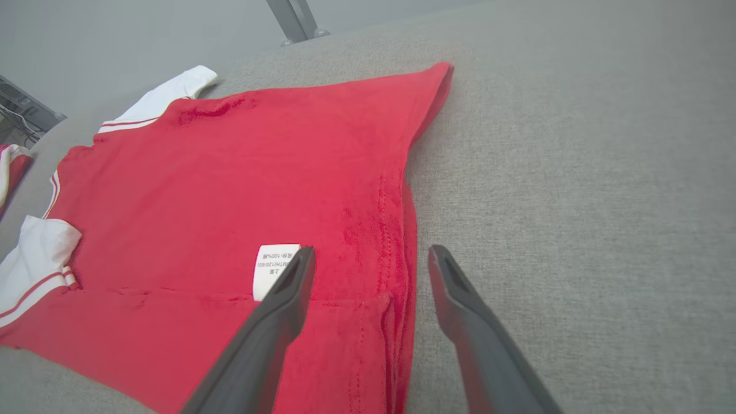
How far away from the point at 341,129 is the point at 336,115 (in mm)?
16

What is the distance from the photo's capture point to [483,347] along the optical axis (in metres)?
0.07

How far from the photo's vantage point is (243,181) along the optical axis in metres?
0.20

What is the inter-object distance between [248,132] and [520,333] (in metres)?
0.23

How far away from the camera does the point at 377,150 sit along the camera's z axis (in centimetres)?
17.3

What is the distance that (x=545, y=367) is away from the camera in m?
0.11

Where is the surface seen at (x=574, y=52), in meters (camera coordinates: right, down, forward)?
(0.136, -0.117, 0.181)

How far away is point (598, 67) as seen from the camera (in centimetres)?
17.0

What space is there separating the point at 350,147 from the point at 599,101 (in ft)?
0.48

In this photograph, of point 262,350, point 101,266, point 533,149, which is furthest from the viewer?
point 101,266

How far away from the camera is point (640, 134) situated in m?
0.14

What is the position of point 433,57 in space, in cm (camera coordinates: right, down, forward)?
(5.1, -13.4, 21.8)

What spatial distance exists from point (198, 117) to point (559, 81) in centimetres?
29.3

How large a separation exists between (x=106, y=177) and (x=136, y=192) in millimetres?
68

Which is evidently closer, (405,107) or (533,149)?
(533,149)

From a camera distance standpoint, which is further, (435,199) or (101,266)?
(101,266)

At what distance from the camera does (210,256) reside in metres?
0.18

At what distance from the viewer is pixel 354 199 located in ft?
0.54

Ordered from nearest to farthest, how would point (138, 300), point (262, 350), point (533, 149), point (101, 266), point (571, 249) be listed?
point (262, 350) → point (571, 249) → point (533, 149) → point (138, 300) → point (101, 266)

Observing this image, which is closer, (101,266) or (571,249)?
(571,249)

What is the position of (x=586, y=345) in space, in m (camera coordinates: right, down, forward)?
(0.088, 0.046, 0.111)

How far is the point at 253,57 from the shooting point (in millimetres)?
335

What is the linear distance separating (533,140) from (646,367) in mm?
116
